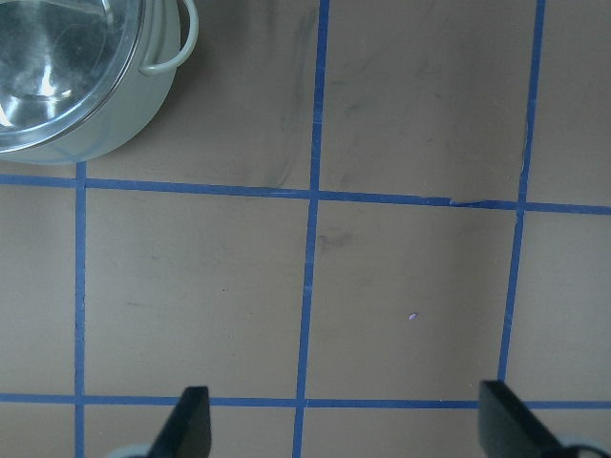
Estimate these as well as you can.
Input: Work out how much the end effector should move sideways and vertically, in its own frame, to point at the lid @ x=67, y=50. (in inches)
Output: 8.7 in left, 7.6 in up
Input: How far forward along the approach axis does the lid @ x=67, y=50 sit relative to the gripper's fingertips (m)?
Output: 0.239 m
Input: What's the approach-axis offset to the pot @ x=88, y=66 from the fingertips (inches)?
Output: 9.4 in
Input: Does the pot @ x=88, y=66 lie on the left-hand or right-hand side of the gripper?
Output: left
